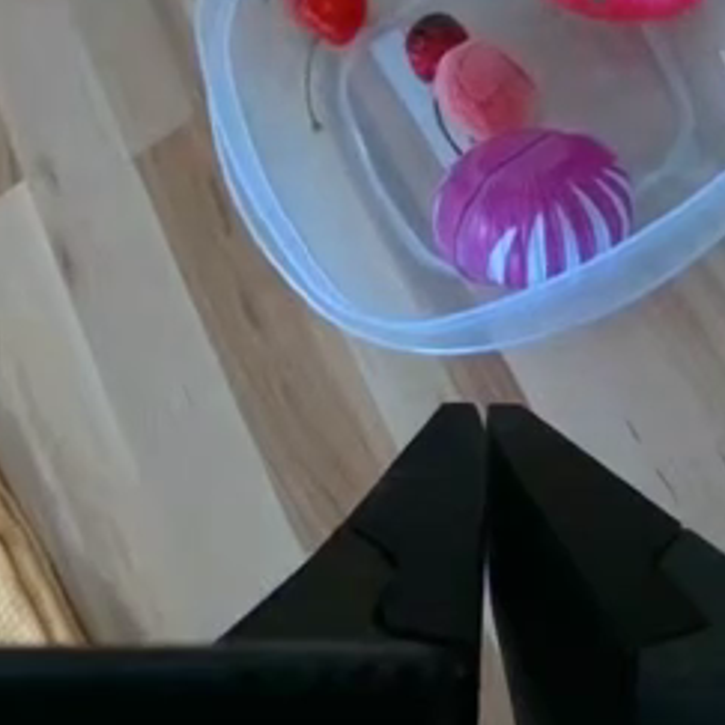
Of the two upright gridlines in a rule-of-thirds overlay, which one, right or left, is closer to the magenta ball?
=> right
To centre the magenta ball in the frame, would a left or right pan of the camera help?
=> right
